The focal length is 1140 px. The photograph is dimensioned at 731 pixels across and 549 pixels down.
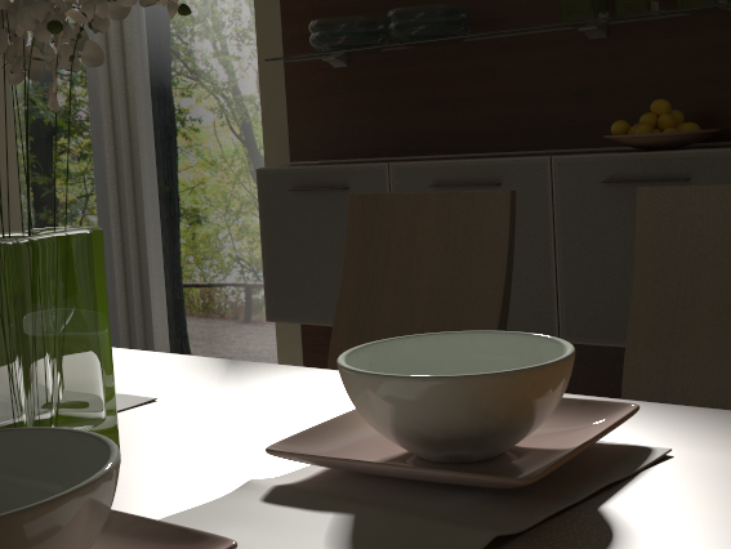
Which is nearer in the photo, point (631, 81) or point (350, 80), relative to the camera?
point (631, 81)

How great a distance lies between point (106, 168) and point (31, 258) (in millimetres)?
4309

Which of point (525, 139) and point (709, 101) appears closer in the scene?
point (709, 101)

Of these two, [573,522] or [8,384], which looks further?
[8,384]

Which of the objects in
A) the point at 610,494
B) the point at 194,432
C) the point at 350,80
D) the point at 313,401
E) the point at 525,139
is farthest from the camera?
the point at 350,80

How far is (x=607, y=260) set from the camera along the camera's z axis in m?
3.33

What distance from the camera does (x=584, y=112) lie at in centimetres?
369

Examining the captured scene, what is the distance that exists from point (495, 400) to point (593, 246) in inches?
94.7

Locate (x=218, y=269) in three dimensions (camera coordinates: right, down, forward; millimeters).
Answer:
(-652, -21, 5095)

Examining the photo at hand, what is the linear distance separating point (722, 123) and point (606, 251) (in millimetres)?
544

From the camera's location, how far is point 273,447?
1.10 metres

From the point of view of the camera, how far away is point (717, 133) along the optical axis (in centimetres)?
342

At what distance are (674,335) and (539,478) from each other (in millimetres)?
807

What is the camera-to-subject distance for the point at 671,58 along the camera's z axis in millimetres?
3480

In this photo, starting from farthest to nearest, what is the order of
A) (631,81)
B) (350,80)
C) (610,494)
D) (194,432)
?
(350,80), (631,81), (194,432), (610,494)

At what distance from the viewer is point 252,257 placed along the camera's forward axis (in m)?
4.95

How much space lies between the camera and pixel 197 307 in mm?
5209

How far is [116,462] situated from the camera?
2.65ft

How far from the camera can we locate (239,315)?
199 inches

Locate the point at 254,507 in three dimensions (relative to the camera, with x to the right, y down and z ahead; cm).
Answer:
(-10, 21, 103)

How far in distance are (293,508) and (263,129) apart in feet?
12.3

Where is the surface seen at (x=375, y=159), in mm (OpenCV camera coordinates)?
(39, -431, 4255)

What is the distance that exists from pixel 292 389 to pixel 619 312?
1.99 metres
